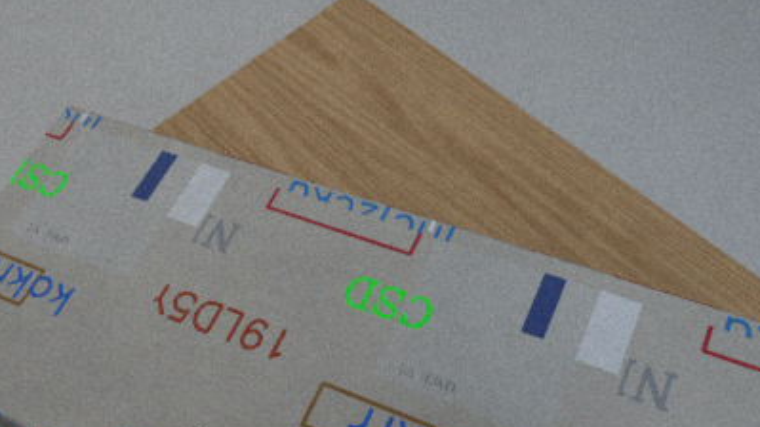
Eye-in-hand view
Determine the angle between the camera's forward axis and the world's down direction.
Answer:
around 35°
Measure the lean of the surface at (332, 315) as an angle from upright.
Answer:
around 90°
